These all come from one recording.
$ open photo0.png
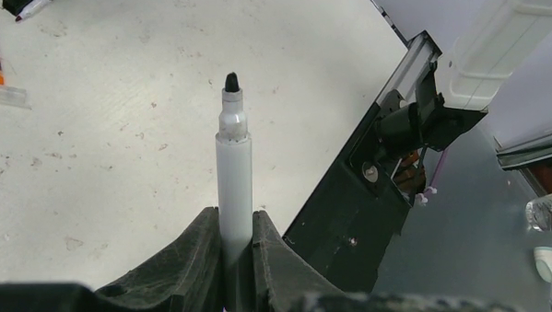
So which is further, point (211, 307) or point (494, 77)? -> Point (494, 77).
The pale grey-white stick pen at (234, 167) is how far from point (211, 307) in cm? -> 3.7 centimetres.
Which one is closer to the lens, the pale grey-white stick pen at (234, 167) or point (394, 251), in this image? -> The pale grey-white stick pen at (234, 167).
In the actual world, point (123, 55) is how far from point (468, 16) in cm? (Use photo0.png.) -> 62.0 centimetres.
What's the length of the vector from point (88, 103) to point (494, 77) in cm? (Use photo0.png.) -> 40.9 centimetres.
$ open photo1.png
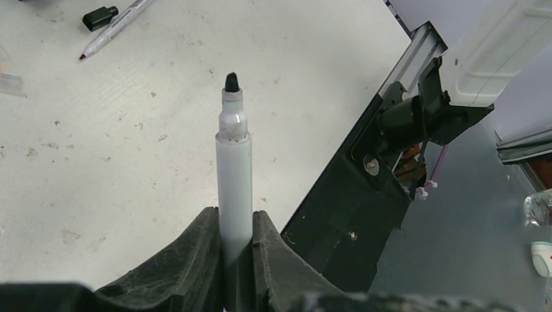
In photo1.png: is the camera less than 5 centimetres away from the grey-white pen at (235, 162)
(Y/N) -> N.
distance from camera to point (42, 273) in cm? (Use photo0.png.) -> 28.7 centimetres.
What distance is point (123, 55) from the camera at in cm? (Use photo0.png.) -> 39.1 centimetres.
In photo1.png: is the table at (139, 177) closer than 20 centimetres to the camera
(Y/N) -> N.
